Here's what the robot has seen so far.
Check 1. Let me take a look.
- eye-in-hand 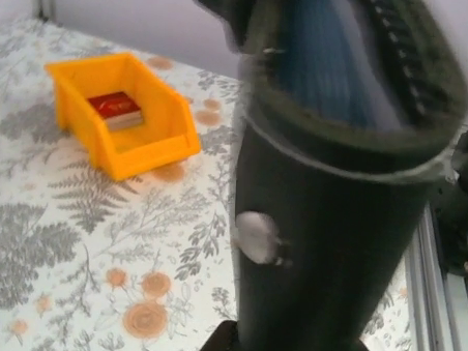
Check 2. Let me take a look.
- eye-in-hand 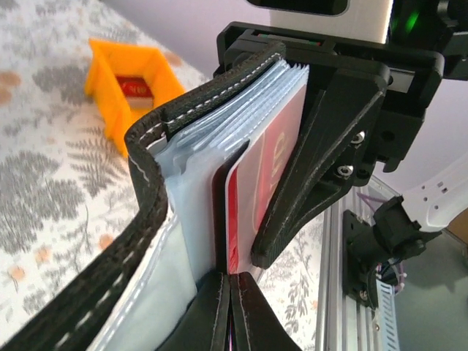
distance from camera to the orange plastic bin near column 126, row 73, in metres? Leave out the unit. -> 0.53
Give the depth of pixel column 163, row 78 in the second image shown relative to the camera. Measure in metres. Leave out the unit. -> 0.52
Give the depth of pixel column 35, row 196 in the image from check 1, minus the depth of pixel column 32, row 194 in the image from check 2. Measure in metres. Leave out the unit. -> 0.16
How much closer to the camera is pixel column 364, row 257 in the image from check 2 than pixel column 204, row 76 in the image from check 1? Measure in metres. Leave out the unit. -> 0.23
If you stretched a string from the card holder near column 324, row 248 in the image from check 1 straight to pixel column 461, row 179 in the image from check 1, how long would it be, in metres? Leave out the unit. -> 0.58
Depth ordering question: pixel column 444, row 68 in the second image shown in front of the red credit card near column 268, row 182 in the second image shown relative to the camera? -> no
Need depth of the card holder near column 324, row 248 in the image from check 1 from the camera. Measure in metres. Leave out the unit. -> 0.05
